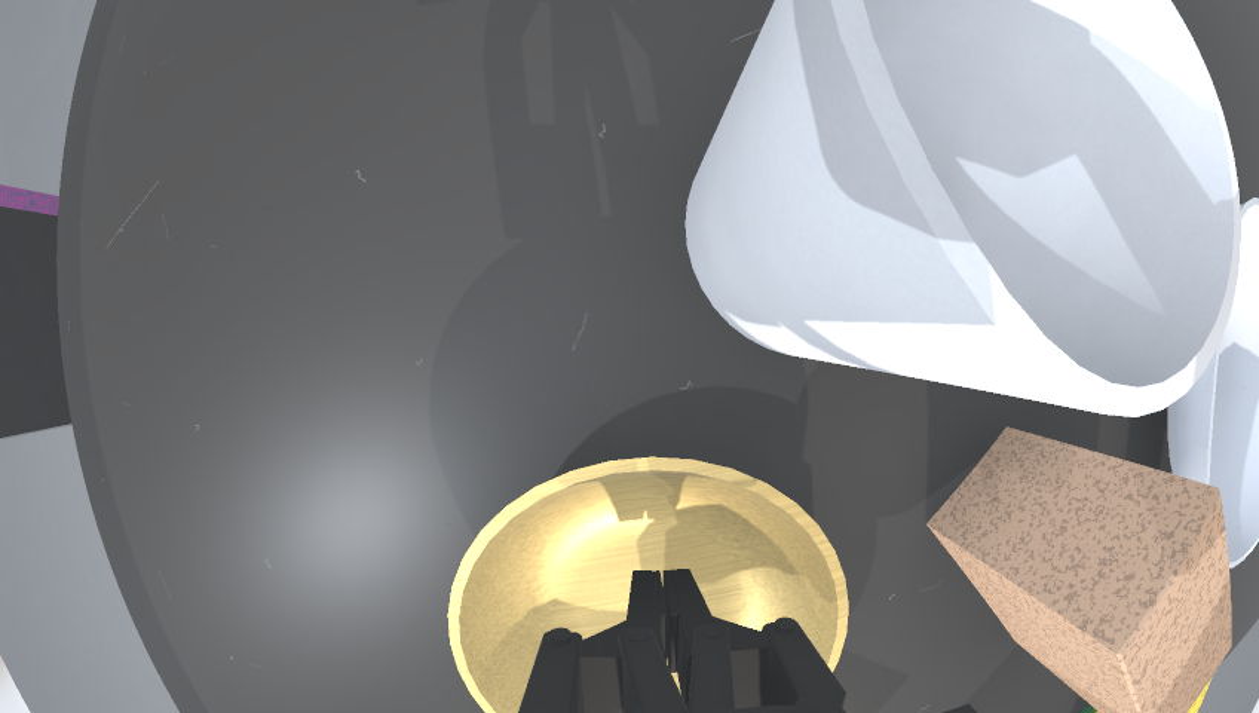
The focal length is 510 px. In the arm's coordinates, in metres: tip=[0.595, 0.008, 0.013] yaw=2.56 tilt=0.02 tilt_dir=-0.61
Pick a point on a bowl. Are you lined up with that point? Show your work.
Bowl: at (619, 531)
Where the gripper would land: (658, 575)
Error right in the image ~ -0.011 m
Error up in the image ~ 0.014 m
Image right, in the arm's axes = (cos(yaw), sin(yaw)) = (cos(2.56), sin(2.56)) = (-0.836, 0.549)
Image up, in the arm's axes = (-sin(yaw), cos(yaw)) = (-0.549, -0.836)
Move = error right * image right + error up * image up = -0.011 * (-0.836, 0.549) + 0.014 * (-0.549, -0.836) = (0.002, -0.018) m
Target = tip + move = (0.595, 0.008) + (0.002, -0.018) = (0.597, -0.010) m
Length of the move = sqrt(0.002**2 + (-0.018)**2) = 0.018 m
Lined up (within 0.02 m)? 0.018 < 0.02, so yes
